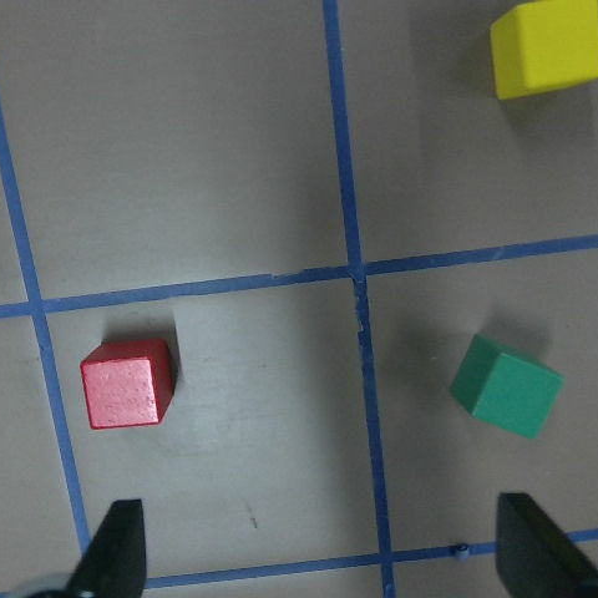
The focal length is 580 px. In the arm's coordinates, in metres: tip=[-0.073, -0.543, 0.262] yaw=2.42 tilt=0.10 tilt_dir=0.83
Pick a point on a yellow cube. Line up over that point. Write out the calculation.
Yellow cube: pixel (546, 40)
Spot straight below the gripper: (288, 304)
Offset right in the picture ≈ 0.158 m
Offset up in the picture ≈ 0.172 m
Picture right, in the arm's axes = (cos(yaw), sin(yaw)) = (cos(2.42), sin(2.42)) = (-0.751, 0.661)
Picture up, in the arm's axes = (-sin(yaw), cos(yaw)) = (-0.661, -0.751)
Move = offset right × picture right + offset up × picture up = 0.158 × (-0.751, 0.661) + 0.172 × (-0.661, -0.751) = (-0.232, -0.025) m
Target = tip + move = (-0.073, -0.543) + (-0.232, -0.025) = (-0.305, -0.568) m
Distance to move = √((-0.232)² + (-0.025)²) = 0.233 m
Lined up before the move (within 0.02 m)? 0.233 ≥ 0.02, so no
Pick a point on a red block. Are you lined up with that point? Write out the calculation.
Red block: pixel (127, 383)
Spot straight below the gripper: (288, 304)
Offset right in the picture ≈ -0.110 m
Offset up in the picture ≈ -0.043 m
Picture right, in the arm's axes = (cos(yaw), sin(yaw)) = (cos(2.42), sin(2.42)) = (-0.751, 0.661)
Picture up, in the arm's axes = (-sin(yaw), cos(yaw)) = (-0.661, -0.751)
Move = offset right × picture right + offset up × picture up = -0.110 × (-0.751, 0.661) + (-0.043) × (-0.661, -0.751) = (0.111, -0.040) m
Target = tip + move = (-0.073, -0.543) + (0.111, -0.040) = (0.038, -0.583) m
Distance to move = √(0.111² + (-0.040)²) = 0.118 m
Lined up (within 0.02 m)? 0.118 ≥ 0.02, so no
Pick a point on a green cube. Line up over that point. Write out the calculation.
Green cube: pixel (501, 385)
Spot straight below the gripper: (288, 304)
Offset right in the picture ≈ 0.142 m
Offset up in the picture ≈ -0.048 m
Picture right, in the arm's axes = (cos(yaw), sin(yaw)) = (cos(2.42), sin(2.42)) = (-0.751, 0.661)
Picture up, in the arm's axes = (-sin(yaw), cos(yaw)) = (-0.661, -0.751)
Move = offset right × picture right + offset up × picture up = 0.142 × (-0.751, 0.661) + (-0.048) × (-0.661, -0.751) = (-0.075, 0.130) m
Target = tip + move = (-0.073, -0.543) + (-0.075, 0.130) = (-0.148, -0.413) m
Distance to move = √((-0.075)² + 0.130²) = 0.150 m
Lined up before the move (within 0.02 m)? 0.150 ≥ 0.02, so no
